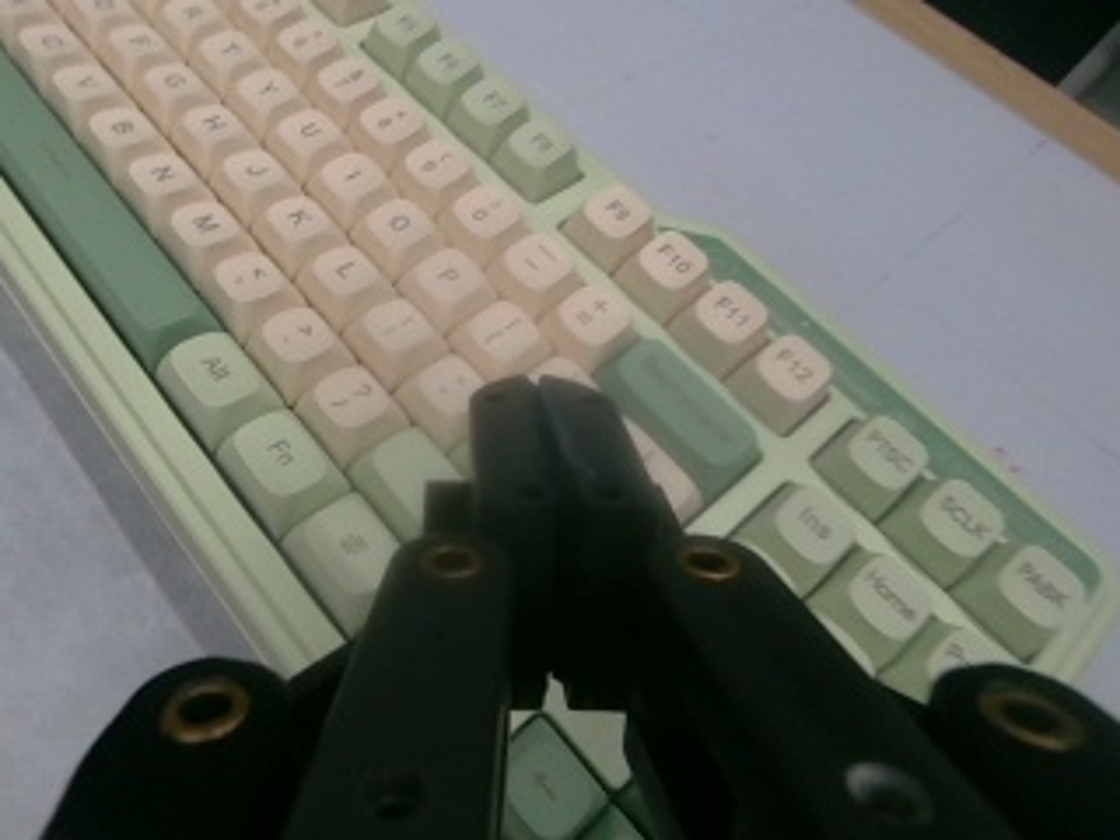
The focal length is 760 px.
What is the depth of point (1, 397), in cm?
17.3
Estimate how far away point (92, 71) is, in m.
0.19
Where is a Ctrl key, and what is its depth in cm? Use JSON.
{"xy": [558, 796], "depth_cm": 12.4}
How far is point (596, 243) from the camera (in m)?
0.19
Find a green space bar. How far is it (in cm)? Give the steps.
Pixel: (155, 309)
Edges: (29, 209), (88, 165)
Size in the image = √((88 − 29)² + (209 − 165)²) = 74 px
Real size ≈ 1.7 cm
Depth = focal length × real size ÷ size in the image = 760 × 1.7 ÷ 74 = 17.5 cm
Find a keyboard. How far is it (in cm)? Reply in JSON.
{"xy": [306, 236], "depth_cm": 17.5}
